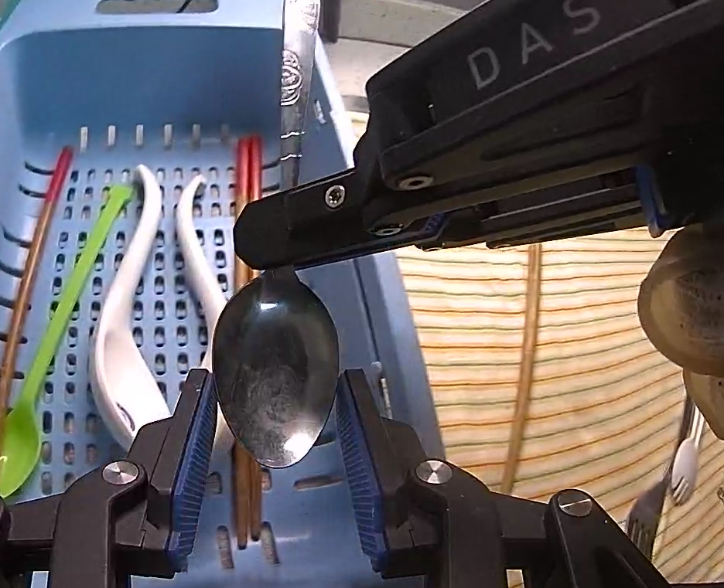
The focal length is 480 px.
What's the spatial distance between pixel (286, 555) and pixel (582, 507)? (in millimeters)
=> 131 millimeters
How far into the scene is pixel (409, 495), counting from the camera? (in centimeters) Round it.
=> 8 centimeters
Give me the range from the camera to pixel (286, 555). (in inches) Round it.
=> 7 inches
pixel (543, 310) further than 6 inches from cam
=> yes
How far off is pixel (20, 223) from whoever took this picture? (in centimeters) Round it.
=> 20 centimeters
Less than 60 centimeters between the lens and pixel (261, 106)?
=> yes
